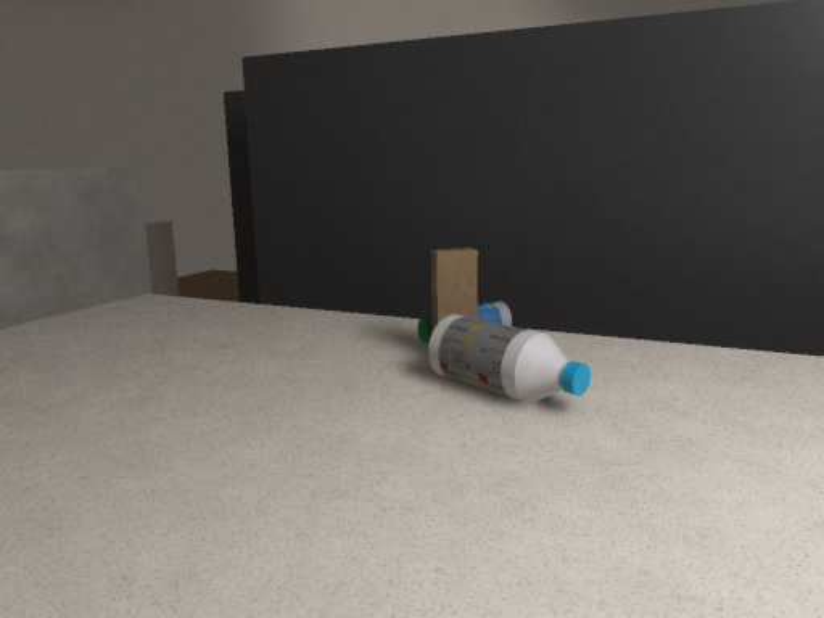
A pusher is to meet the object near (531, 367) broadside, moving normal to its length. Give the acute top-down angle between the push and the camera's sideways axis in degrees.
42 deg
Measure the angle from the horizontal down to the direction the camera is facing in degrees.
13 deg
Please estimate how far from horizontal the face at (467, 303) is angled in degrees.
90 deg
